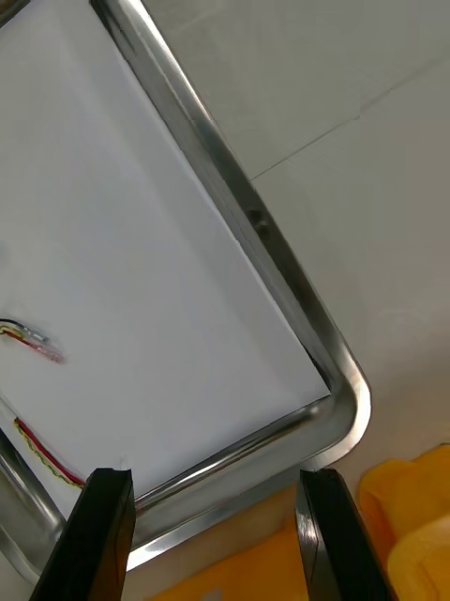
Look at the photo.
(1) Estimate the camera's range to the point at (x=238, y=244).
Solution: The camera's distance to the point at (x=238, y=244) comes out to 23.2 cm.
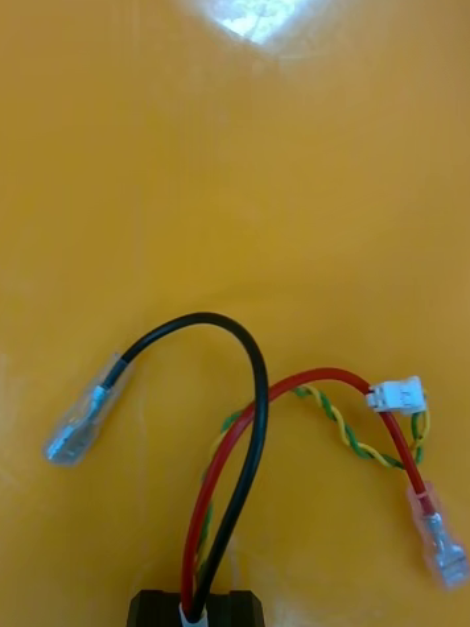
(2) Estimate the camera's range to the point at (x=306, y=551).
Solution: The camera's distance to the point at (x=306, y=551) comes out to 10.1 cm.
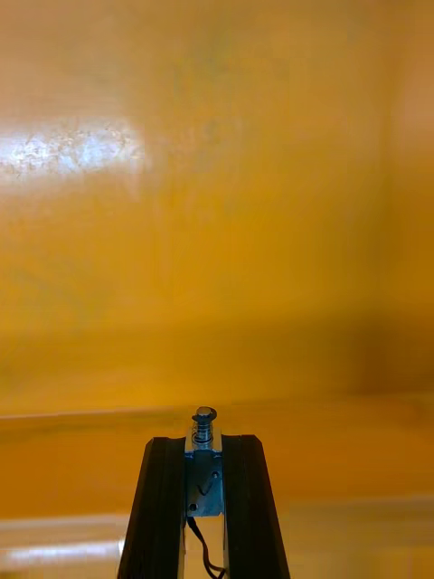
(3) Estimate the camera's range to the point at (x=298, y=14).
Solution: The camera's distance to the point at (x=298, y=14) comes out to 15.5 cm.
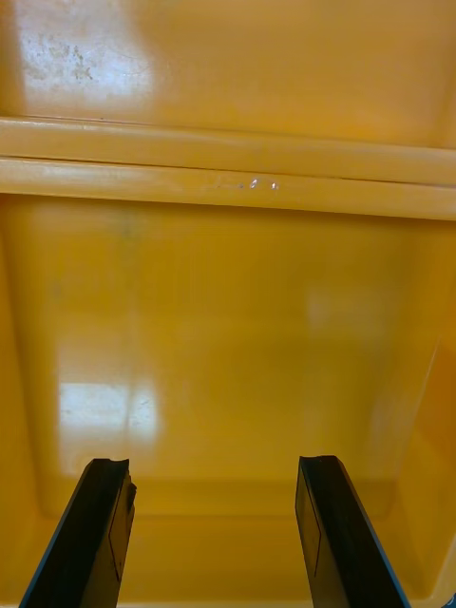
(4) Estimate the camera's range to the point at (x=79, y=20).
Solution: The camera's distance to the point at (x=79, y=20) comes out to 19.4 cm.
